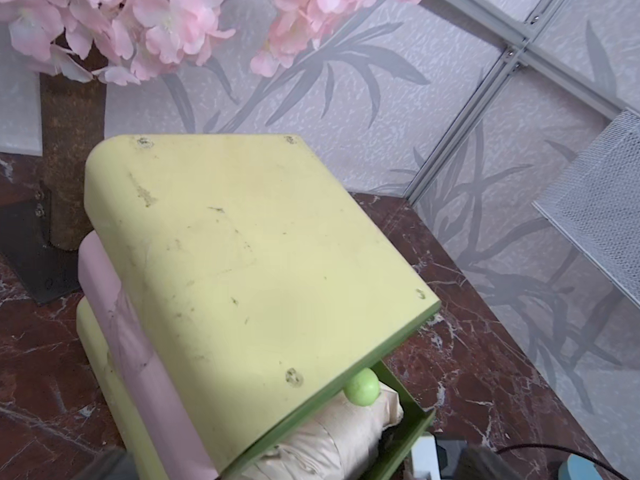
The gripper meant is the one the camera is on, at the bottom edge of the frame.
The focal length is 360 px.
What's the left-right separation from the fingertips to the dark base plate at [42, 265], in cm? Left: 28.0 centimeters
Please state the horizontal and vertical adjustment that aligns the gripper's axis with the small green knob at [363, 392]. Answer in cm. Right: 4.5 centimeters, down: 8.9 centimeters
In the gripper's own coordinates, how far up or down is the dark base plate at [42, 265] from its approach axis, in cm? Down: 9.5 centimeters
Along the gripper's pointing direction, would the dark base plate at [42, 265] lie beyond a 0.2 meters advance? Yes
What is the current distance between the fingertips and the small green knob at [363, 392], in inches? 5.9 inches
